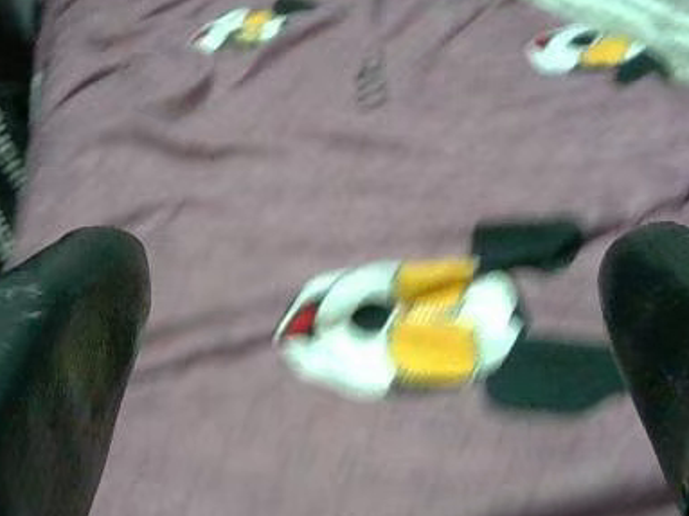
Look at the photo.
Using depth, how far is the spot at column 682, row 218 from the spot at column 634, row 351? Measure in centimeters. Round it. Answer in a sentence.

The real-world distance between the spot at column 682, row 218 and the spot at column 634, row 351 is approximately 26 centimeters.

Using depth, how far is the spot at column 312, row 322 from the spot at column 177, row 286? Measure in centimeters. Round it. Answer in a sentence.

The real-world distance between the spot at column 312, row 322 and the spot at column 177, row 286 is approximately 9 centimeters.

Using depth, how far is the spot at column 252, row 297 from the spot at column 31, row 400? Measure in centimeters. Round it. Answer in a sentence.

The real-world distance between the spot at column 252, row 297 and the spot at column 31, row 400 is approximately 29 centimeters.

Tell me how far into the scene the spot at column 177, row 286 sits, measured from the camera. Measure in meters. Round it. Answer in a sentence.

Measured from the camera, the spot at column 177, row 286 is 0.37 meters away.

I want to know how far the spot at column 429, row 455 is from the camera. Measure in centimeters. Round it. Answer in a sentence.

From the viewpoint of this photo, the spot at column 429, row 455 is 25 centimeters away.

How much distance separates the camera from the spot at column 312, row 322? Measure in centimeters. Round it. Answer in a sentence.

Looking through the camera, the spot at column 312, row 322 is about 33 centimeters away.

